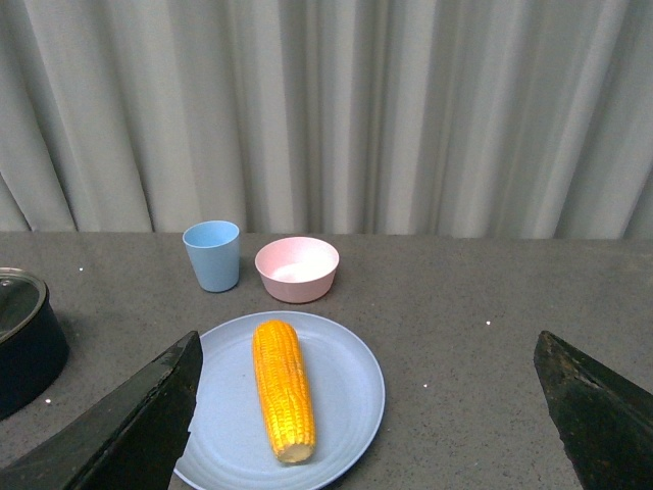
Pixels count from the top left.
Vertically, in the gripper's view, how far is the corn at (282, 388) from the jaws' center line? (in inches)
down: 9
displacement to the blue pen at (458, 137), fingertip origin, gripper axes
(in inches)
no blue pen in this image
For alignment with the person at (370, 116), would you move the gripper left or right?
no person visible
